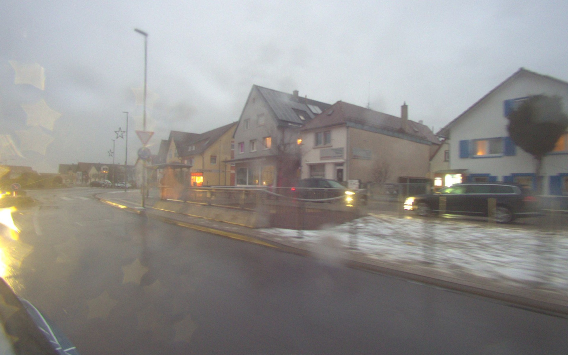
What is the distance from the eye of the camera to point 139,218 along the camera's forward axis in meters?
11.4

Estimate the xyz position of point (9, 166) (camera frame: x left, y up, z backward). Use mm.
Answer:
(15830, 559, -17267)

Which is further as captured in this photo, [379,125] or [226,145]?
[226,145]

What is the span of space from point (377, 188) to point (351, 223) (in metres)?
17.9

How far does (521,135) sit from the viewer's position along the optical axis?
15.3 meters

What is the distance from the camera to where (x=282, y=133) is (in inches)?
1251

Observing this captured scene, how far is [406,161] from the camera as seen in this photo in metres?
31.0

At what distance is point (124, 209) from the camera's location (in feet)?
47.3

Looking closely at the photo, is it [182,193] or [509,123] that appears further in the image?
[509,123]

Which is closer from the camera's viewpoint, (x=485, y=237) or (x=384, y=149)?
(x=485, y=237)

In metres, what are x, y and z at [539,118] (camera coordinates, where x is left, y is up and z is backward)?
(-12.97, 2.82, -14.71)

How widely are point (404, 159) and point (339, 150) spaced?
9202 millimetres

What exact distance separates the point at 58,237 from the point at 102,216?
15.9ft

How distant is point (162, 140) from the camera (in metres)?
14.5

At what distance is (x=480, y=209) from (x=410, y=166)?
21809 mm

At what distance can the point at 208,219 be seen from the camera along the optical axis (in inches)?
387

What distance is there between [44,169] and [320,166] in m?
20.8

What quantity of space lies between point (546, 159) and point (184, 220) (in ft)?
62.6

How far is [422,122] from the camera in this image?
149 feet

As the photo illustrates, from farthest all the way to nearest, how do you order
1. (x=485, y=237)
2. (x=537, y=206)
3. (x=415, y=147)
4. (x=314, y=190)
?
1. (x=415, y=147)
2. (x=314, y=190)
3. (x=537, y=206)
4. (x=485, y=237)

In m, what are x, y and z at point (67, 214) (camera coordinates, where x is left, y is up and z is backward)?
(9.45, -1.64, -13.11)

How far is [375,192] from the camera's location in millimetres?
27160

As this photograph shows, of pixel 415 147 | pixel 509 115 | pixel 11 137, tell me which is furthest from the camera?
pixel 415 147
